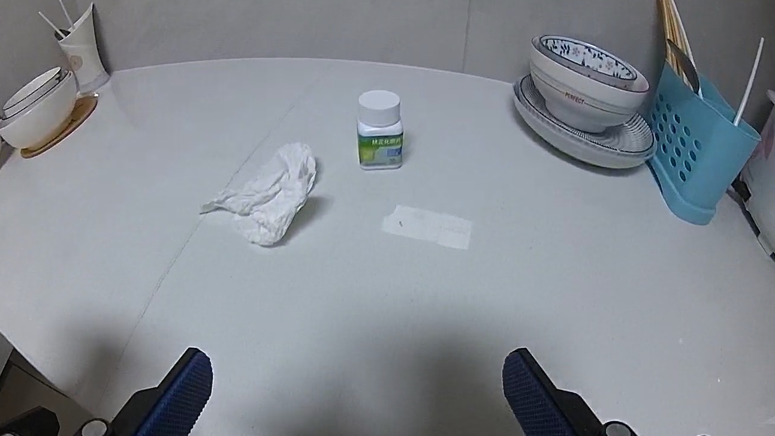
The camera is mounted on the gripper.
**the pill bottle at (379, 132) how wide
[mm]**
41 mm.

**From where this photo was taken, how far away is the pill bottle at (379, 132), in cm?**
30.7 cm.

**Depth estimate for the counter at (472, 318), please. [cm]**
24.4 cm.

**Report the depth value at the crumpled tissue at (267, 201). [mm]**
298 mm.

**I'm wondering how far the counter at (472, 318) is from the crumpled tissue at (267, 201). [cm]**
18.5 cm.

